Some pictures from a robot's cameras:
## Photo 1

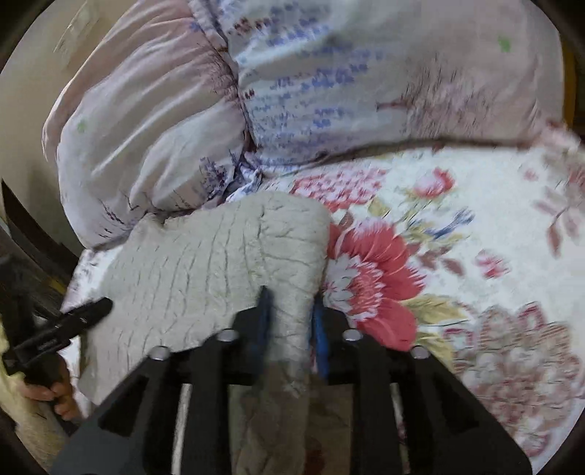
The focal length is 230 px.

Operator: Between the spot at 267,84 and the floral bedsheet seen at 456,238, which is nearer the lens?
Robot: the floral bedsheet seen at 456,238
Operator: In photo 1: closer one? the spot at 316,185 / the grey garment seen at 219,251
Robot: the grey garment seen at 219,251
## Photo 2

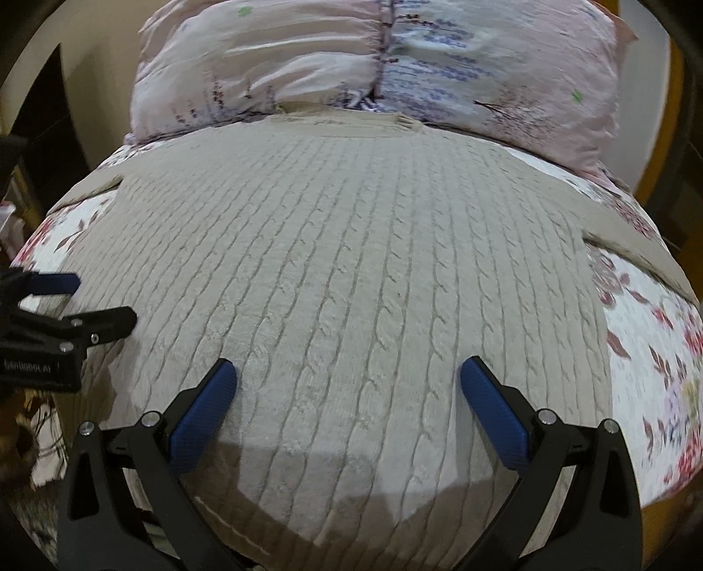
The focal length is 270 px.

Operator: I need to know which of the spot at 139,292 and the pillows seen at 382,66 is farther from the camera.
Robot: the pillows seen at 382,66
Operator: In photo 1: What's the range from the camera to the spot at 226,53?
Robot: about 0.19m
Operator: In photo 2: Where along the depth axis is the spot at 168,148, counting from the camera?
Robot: about 0.30m
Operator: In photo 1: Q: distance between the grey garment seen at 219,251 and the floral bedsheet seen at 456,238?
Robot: about 0.17m
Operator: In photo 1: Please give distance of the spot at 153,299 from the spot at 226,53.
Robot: about 0.26m
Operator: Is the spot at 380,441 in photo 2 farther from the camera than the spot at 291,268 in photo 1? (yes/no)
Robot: no
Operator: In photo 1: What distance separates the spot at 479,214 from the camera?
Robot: about 0.13m
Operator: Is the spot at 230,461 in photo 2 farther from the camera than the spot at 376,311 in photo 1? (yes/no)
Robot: no
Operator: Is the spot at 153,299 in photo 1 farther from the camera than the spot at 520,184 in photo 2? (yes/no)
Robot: no
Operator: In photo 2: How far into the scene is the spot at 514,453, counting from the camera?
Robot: about 0.06m
